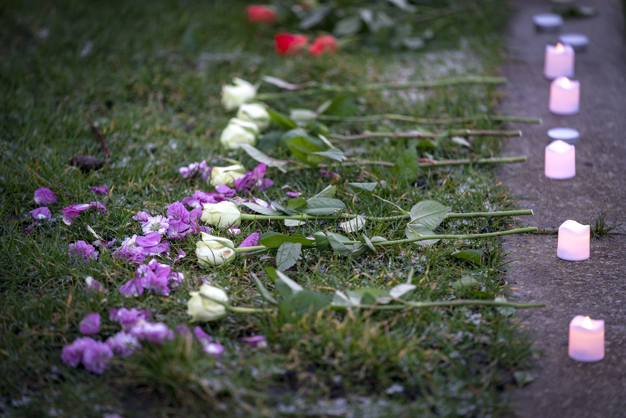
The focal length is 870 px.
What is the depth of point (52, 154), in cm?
128.6
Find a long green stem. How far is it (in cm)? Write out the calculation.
Pixel: (407, 304)
Opposite edges: (227, 309), (545, 304)
Apparent span = √((545 − 227)² + (309 − 304)²) = 318 px
True span ≈ 34.3 cm
Depth = focal length × true span / apparent span = 870 × 34.3 / 318 = 93.8 cm
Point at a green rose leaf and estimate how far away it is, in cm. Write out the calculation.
Pixel: (282, 239)
Opposite edges: (258, 239), (314, 241)
Apparent span = √((314 − 258)² + (241 − 239)²) = 56 px
True span ≈ 6.6 cm
Depth = focal length × true span / apparent span = 870 × 6.6 / 56 = 102.5 cm
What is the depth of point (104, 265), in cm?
103.3
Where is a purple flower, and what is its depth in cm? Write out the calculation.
Pixel: (152, 332)
Opposite edges: (130, 329), (173, 334)
Apparent span = √((173 − 130)² + (334 − 329)²) = 43 px
True span ≈ 4.4 cm
Depth = focal length × true span / apparent span = 870 × 4.4 / 43 = 89.0 cm
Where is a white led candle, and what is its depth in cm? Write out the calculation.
Pixel: (586, 339)
Opposite edges: (585, 316), (588, 361)
Apparent span = √((588 − 585)² + (361 − 316)²) = 45 px
True span ≈ 4.6 cm
Depth = focal length × true span / apparent span = 870 × 4.6 / 45 = 88.9 cm
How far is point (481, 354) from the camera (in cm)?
92.0
